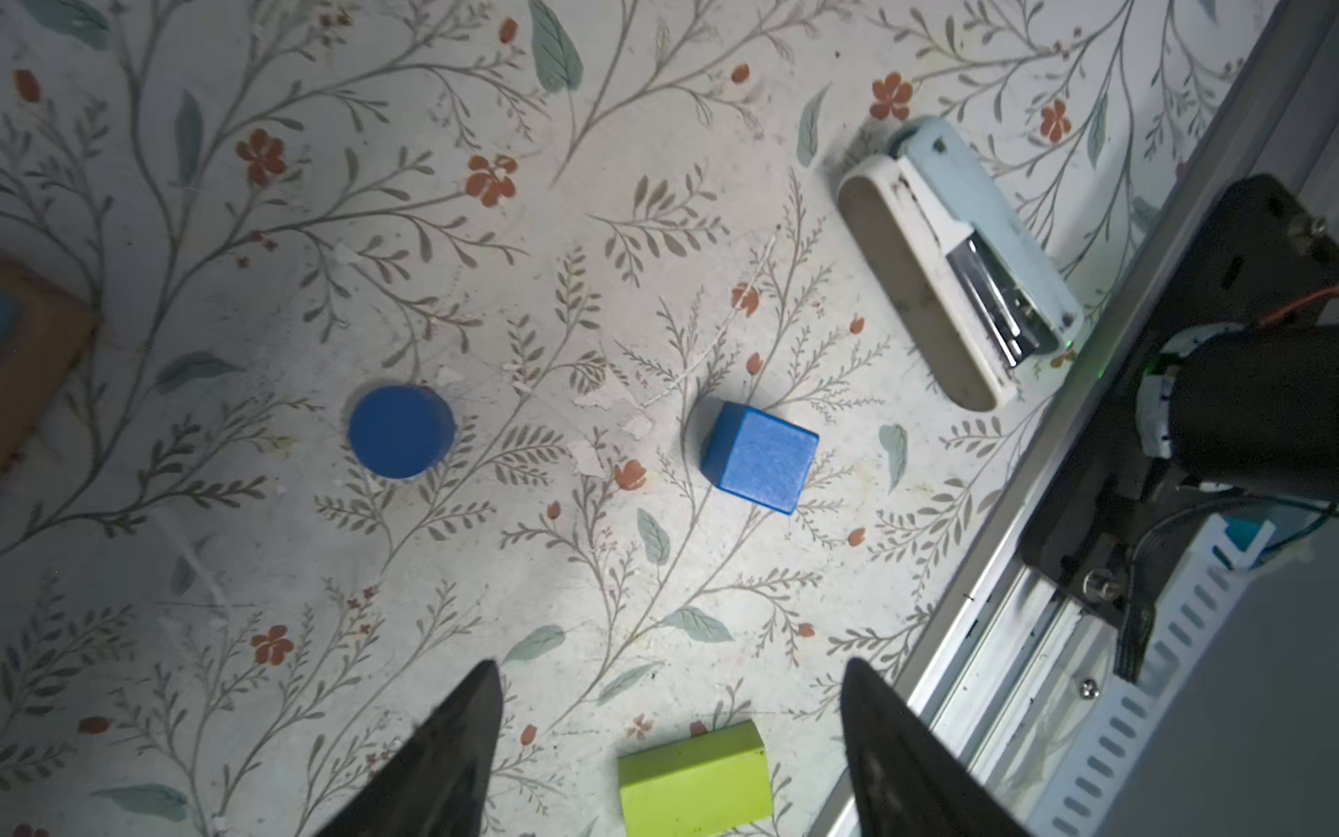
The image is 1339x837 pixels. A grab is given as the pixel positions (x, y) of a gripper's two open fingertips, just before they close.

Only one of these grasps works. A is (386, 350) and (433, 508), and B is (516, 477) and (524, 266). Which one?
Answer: A

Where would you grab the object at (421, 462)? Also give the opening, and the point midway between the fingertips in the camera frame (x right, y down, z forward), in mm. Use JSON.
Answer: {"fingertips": [[391, 356], [432, 502]], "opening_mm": 52, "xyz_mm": [-95, 4, 172]}

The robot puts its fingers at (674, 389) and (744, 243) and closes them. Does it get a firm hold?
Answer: No

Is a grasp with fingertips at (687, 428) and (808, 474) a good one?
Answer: Yes

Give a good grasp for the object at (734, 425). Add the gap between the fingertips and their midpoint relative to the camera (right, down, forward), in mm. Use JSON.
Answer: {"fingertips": [[746, 380], [755, 520]], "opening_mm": 53, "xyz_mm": [32, 12, 188]}

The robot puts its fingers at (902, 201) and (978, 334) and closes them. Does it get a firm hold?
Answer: No

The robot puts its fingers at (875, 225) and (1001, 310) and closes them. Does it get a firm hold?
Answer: No

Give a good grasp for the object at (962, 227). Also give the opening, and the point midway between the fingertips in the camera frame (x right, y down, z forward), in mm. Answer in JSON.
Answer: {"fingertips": [[873, 360], [1028, 219]], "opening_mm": 89, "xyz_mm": [117, -51, 196]}

